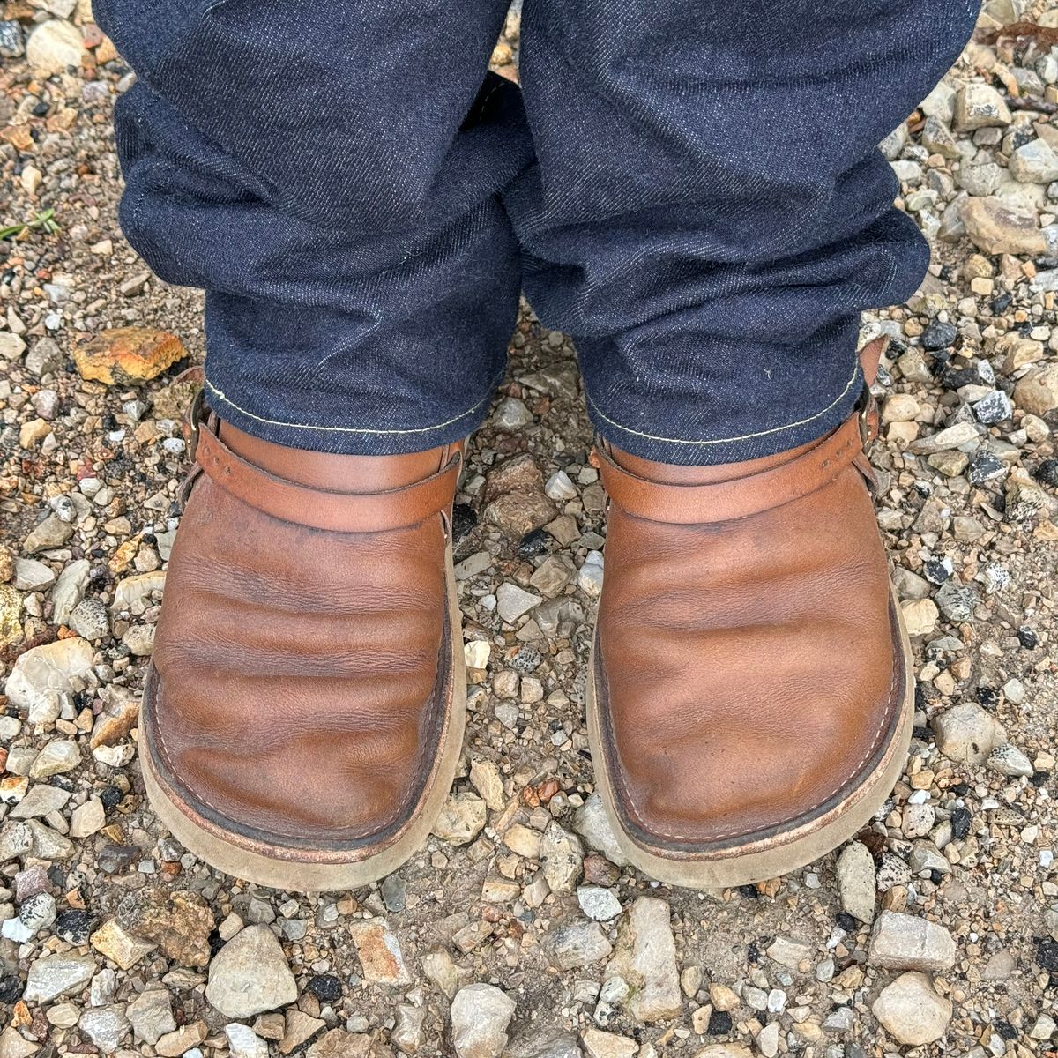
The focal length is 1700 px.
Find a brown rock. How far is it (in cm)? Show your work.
Pixel: (127, 354)
Endpoints: (74, 361), (183, 348)
Apparent span = √((183 - 74)² + (361 - 348)²) = 110 px
Physical span ≈ 4.7 cm
Depth = focal length · physical span / apparent span = 1700 · 4.7 / 110 = 72.6 cm
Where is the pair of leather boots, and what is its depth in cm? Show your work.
Pixel: (384, 682)
Endpoints: (152, 666), (908, 651)
Apparent span = √((908 - 152)² + (666 - 651)²) = 756 px
Physical span ≈ 26.2 cm
Depth = focal length · physical span / apparent span = 1700 · 26.2 / 756 = 58.9 cm
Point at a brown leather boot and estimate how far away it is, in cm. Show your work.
Pixel: (745, 660)
Endpoints: (724, 884), (872, 347)
Apparent span = √((872 - 724)² + (884 - 347)²) = 557 px
Physical span ≈ 19.3 cm
Depth = focal length · physical span / apparent span = 1700 · 19.3 / 557 = 58.9 cm
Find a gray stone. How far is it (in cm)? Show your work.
Pixel: (647, 961)
Endpoints: (640, 896), (654, 1021)
Apparent span = √((654 - 640)² + (1021 - 896)²) = 126 px
Physical span ≈ 4.4 cm
Depth = focal length · physical span / apparent span = 1700 · 4.4 / 126 = 59.4 cm
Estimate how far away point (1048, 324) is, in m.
0.740
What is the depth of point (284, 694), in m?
0.580
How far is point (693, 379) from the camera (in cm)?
57.5
